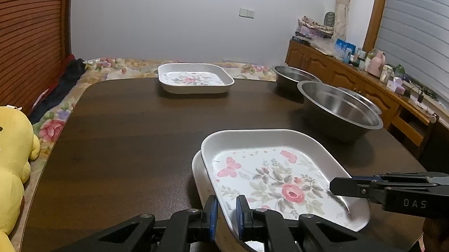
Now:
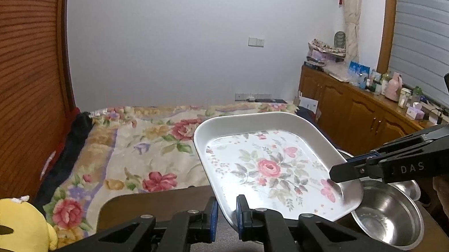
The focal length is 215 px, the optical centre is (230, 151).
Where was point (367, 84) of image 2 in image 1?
[351, 59]
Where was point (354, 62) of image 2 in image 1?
[341, 40]
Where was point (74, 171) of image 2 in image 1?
[64, 100]
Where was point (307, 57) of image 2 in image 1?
[295, 32]
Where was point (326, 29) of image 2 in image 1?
[315, 7]
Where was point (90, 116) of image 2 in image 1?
[83, 62]
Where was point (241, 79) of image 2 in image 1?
[229, 46]
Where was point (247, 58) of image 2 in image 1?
[237, 27]
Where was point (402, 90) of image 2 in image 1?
[385, 66]
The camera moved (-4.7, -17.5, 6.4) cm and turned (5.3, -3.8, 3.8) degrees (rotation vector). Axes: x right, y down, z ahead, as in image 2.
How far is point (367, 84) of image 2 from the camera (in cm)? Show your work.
Same point in image 1: (351, 59)
Lens distortion: too large to triangulate
Estimated depth: about 149.1 cm
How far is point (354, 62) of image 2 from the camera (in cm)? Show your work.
Same point in image 1: (341, 40)
Lens distortion: too large to triangulate
Estimated depth: about 168.5 cm
